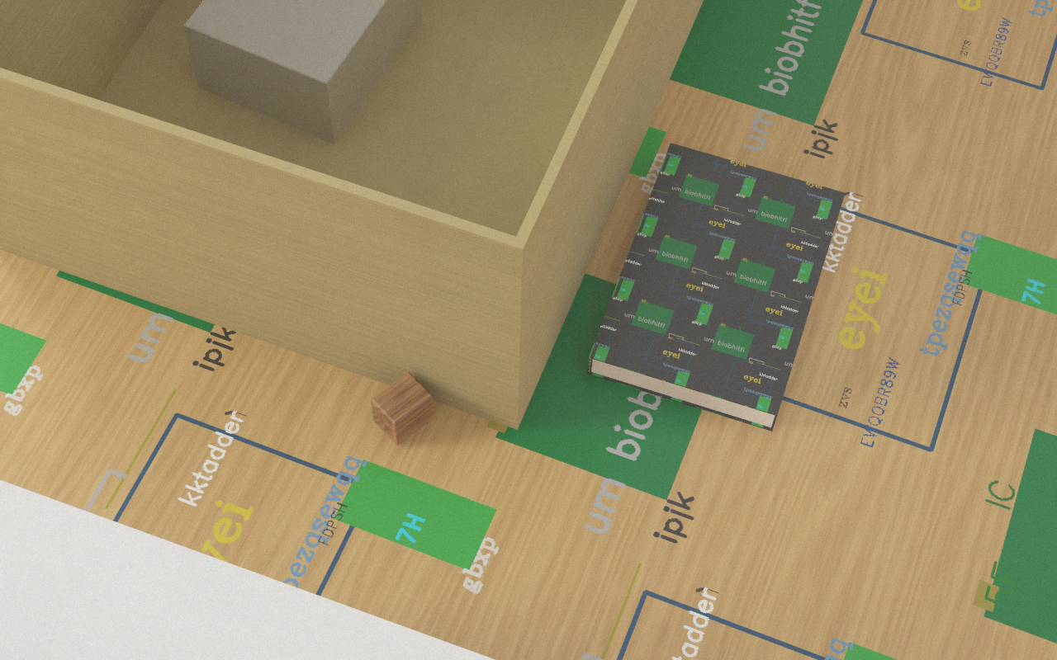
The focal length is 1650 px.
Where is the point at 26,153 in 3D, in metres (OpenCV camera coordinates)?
(-0.318, -0.112, 1.045)

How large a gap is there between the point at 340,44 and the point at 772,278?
0.35 metres

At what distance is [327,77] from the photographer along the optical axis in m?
1.17

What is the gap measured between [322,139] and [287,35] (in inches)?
3.28

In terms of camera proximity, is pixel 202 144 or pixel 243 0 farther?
pixel 243 0

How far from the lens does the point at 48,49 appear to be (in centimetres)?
115.0

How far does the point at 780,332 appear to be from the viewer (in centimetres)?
112.9

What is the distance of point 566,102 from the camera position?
125.3cm

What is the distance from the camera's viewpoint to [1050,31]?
51.30 inches

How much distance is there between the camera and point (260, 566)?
1060mm

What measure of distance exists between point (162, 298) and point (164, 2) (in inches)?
11.04

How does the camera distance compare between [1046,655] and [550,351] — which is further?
[550,351]

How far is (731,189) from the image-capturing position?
119.0 centimetres

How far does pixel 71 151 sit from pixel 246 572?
1.187 ft

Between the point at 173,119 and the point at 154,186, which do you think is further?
the point at 173,119

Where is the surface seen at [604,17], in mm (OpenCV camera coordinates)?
(60, -245, 1297)

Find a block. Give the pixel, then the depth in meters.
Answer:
(402,408), 1.083 meters

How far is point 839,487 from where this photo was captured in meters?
1.10
